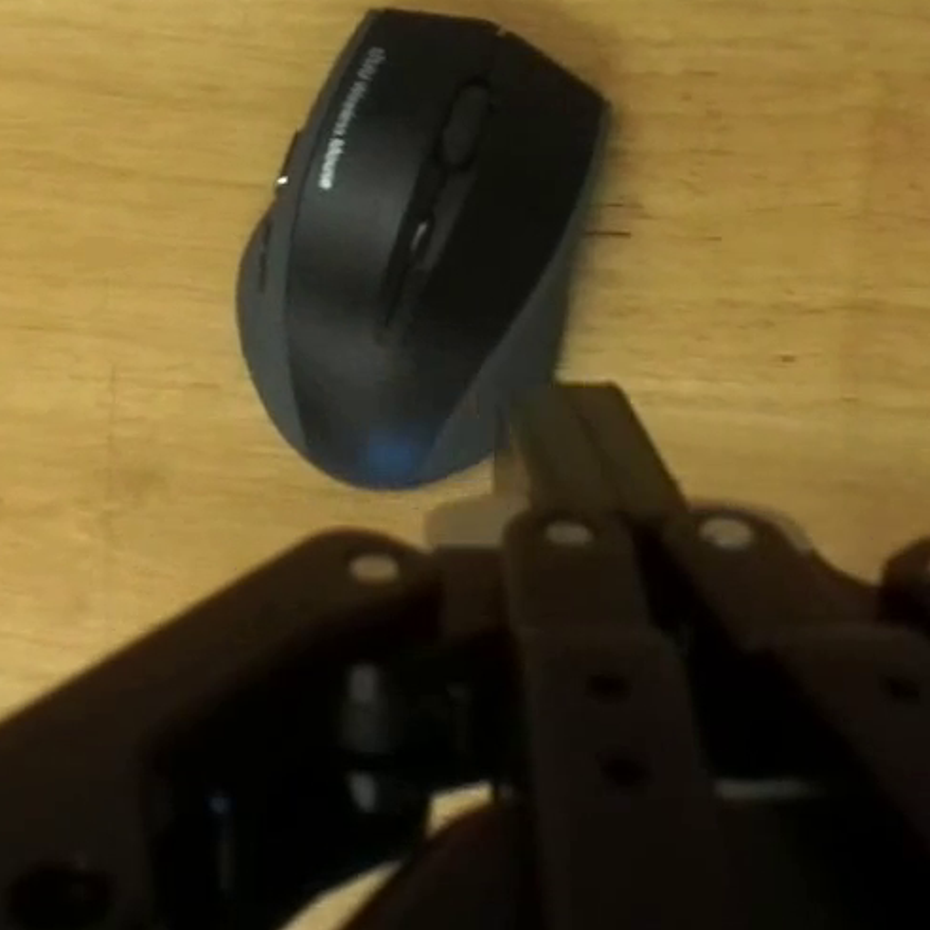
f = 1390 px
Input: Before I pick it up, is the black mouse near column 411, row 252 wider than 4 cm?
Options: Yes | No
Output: Yes
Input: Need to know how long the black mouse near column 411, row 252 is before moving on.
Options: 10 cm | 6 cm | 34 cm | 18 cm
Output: 10 cm
